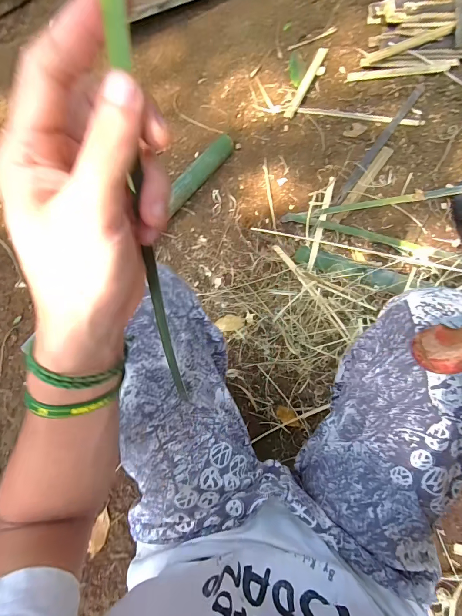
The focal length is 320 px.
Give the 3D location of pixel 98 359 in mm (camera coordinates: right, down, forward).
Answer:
(-78, 31, 190)

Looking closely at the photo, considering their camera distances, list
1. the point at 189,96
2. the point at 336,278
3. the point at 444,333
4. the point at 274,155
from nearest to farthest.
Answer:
the point at 444,333, the point at 336,278, the point at 274,155, the point at 189,96

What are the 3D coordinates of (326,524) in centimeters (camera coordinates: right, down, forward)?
(11.8, 26.6, 39.4)

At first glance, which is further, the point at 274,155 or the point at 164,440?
the point at 274,155

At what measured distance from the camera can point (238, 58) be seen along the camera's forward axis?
3.352ft

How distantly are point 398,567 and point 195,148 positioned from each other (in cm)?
101.7

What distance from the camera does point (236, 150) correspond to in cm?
92.1

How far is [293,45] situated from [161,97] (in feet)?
1.447

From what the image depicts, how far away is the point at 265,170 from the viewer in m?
0.905

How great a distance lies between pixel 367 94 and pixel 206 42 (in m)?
0.566

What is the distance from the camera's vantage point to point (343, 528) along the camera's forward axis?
1.304ft

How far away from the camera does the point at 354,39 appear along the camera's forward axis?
926 mm

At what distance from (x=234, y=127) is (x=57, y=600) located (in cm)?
103.8

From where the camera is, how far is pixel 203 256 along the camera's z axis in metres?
0.850

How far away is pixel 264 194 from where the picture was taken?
0.892 metres

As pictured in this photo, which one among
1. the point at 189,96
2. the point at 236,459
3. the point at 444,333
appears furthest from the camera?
the point at 189,96

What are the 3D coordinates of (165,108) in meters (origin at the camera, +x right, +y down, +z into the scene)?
(-0.205, -0.620, 1.001)

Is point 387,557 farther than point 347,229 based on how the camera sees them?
No

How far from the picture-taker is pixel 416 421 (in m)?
0.337

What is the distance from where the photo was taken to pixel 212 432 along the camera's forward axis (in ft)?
1.348

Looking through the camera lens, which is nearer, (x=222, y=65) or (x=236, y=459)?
(x=236, y=459)

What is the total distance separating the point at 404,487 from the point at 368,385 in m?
0.111

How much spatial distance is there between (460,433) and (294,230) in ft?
2.052
